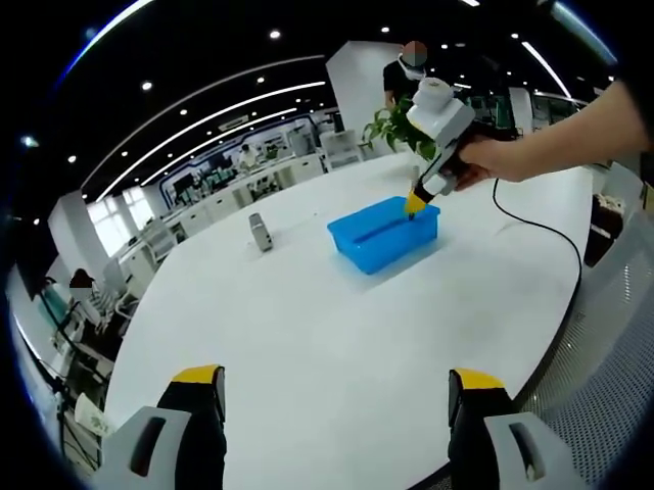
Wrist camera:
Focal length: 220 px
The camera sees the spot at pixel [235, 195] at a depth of 2425 mm.
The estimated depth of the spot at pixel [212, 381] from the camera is 76 mm.
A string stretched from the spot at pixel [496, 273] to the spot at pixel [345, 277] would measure 228 mm.
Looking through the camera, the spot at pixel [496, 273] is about 246 mm away.
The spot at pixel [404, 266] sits 315 mm from the camera.
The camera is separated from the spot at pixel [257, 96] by 3311 mm.
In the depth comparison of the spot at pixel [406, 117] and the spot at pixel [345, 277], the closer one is the spot at pixel [345, 277].
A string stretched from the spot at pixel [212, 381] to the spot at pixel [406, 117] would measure 768 mm.
